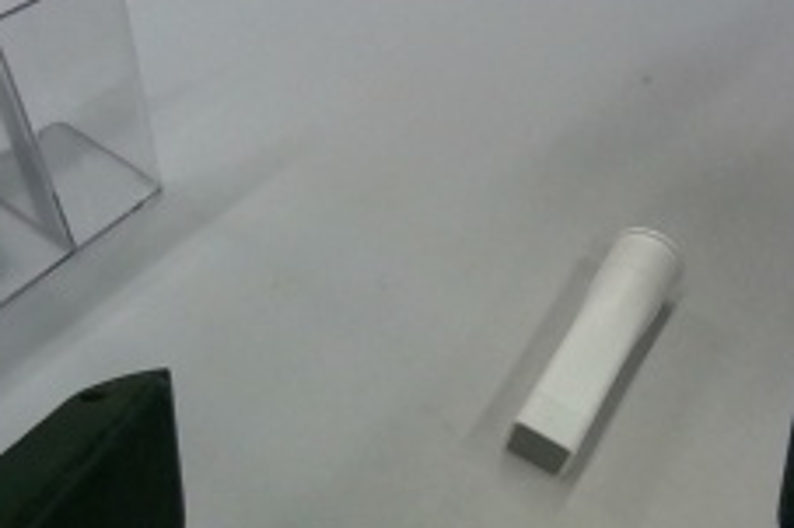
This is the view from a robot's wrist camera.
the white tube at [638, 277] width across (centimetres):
2
